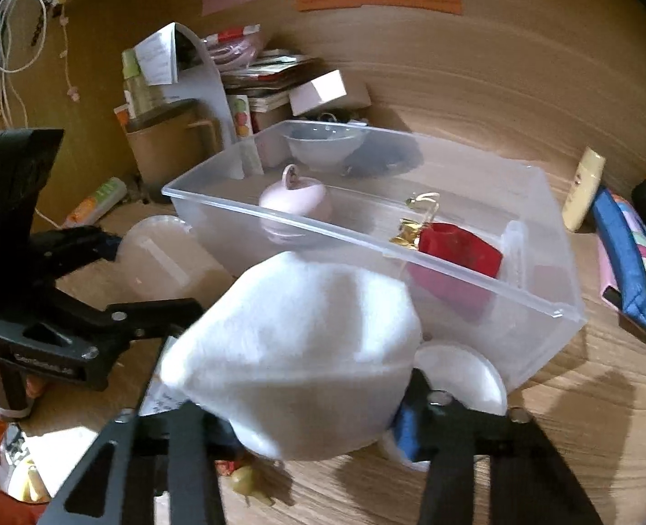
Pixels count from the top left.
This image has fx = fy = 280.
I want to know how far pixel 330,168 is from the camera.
about 29.1 centimetres
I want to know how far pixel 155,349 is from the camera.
about 16.3 centimetres
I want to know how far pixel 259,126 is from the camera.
about 29.2 centimetres
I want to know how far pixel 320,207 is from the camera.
about 21.2 centimetres
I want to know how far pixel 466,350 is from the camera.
about 12.2 centimetres
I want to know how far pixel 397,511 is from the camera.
about 9.0 centimetres
